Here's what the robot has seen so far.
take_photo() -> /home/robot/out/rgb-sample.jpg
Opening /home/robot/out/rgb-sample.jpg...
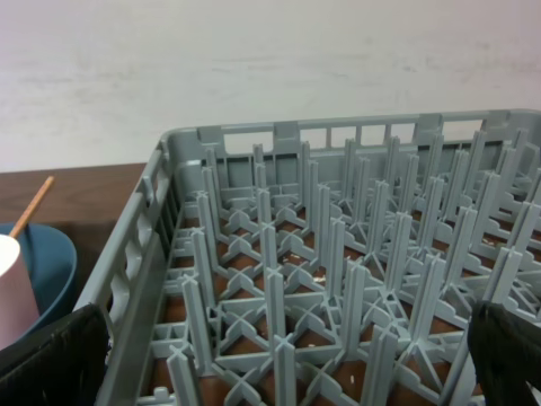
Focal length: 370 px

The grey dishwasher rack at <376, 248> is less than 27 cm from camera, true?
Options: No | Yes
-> No
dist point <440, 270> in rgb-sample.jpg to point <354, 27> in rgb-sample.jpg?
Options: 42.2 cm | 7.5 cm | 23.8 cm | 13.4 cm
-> 42.2 cm
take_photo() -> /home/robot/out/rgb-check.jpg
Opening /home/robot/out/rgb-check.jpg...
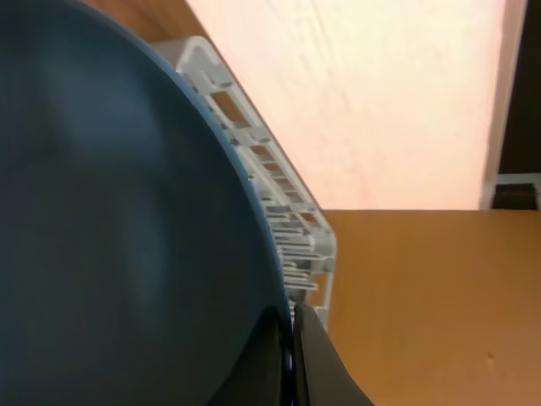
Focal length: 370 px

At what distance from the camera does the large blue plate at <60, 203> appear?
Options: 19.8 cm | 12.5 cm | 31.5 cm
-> 12.5 cm
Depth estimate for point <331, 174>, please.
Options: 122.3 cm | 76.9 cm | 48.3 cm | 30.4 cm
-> 76.9 cm
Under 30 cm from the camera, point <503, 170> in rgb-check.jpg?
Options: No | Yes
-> No
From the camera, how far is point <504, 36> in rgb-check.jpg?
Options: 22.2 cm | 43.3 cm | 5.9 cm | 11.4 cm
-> 43.3 cm
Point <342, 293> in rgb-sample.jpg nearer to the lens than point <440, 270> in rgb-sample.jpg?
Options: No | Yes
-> No
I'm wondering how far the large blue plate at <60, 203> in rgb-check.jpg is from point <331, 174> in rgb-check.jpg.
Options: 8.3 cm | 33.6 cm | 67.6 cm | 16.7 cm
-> 67.6 cm
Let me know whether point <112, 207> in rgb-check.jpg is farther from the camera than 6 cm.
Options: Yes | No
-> Yes
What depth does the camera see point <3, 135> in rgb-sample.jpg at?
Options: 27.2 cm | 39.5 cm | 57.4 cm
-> 57.4 cm
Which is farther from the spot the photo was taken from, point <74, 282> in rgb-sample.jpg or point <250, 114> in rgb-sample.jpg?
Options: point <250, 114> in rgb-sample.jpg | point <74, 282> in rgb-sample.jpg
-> point <250, 114> in rgb-sample.jpg
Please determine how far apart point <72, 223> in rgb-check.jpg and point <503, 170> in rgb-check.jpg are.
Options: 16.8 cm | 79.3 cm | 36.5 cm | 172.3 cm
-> 79.3 cm
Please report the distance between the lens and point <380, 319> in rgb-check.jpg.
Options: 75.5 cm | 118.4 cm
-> 75.5 cm
